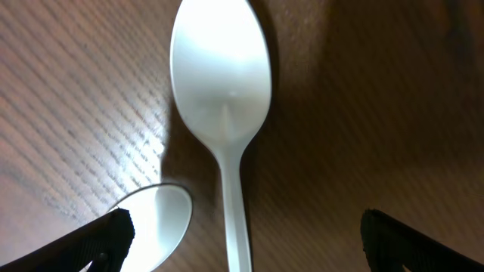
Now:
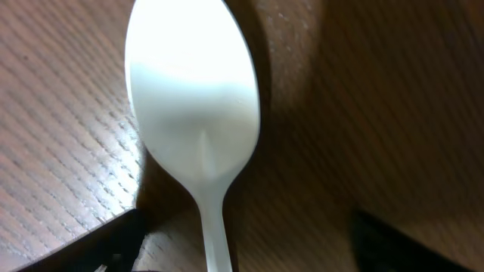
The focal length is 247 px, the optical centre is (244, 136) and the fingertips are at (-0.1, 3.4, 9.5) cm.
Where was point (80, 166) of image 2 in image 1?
[122, 135]
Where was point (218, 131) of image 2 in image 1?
[238, 102]
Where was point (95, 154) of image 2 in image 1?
[135, 125]
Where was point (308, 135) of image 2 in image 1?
[308, 109]
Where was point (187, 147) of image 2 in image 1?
[212, 116]
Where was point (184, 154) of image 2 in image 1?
[209, 122]
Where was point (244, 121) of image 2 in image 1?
[259, 94]
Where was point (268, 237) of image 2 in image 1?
[276, 197]
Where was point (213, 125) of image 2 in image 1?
[234, 97]
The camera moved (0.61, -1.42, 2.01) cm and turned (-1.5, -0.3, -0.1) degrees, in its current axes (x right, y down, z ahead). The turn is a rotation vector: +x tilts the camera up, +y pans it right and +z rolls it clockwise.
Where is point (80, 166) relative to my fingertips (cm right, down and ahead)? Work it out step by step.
Match in image 1: (122, 135)
Lens distortion: small
Without the rotation = (122, 135) rotated by (1.5, 0.3, 0.1) degrees = (124, 128)
Parallax in x = 124 - 80 = 44 px
Pixels from centre = 124 - 244 = -120 px
Depth = (focal length * move right - pixels from centre * move ahead) / parallax = (247 * 0.61 - (-120) * 2.01) / 44 = (150.67 - (-241.2)) / 44 = 391.87 / 44 = 8.9 cm
Right of the camera = (x - centre x) * depth / focal length = (80 - 244) * 8.9 / 247 = -5.9 cm
Down from the camera = (y - centre y) * depth / focal length = (166 - 136) * 8.9 / 247 = 1.1 cm
From the fingertips = (right, down, depth) - fingertips = (-5.9, 1.1, 8.9) - (-0.1, 3.4, 9.5) = (-5.8, -2.3, -0.6) cm
Between the fingers? no
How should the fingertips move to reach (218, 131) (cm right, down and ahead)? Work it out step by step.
Match in image 1: (238, 102)
Lens distortion: small
Without the rotation = (238, 102) rotated by (1.5, 0.3, 0.1) degrees = (239, 95)
Parallax in y = 95 - 131 = -36 px
Pixels from centre = 95 - 136 = -41 px
Depth = (focal length * move down - pixels from centre * move ahead) / parallax = (247 * (-1.42) - (-41) * 2.01) / (-36) = (-350.74 - (-82.41)) / (-36) = -268.33 / (-36) = 7.5 cm
Right of the camera = (x - centre x) * depth / focal length = (218 - 244) * 7.5 / 247 = -0.8 cm
Down from the camera = (y - centre y) * depth / focal length = (131 - 136) * 7.5 / 247 = -0.2 cm
From the fingertips = (right, down, depth) - fingertips = (-0.8, -0.2, 7.5) - (-0.1, 3.4, 9.5) = (-0.7, -3.6, -2.0) cm
Between the fingers? no
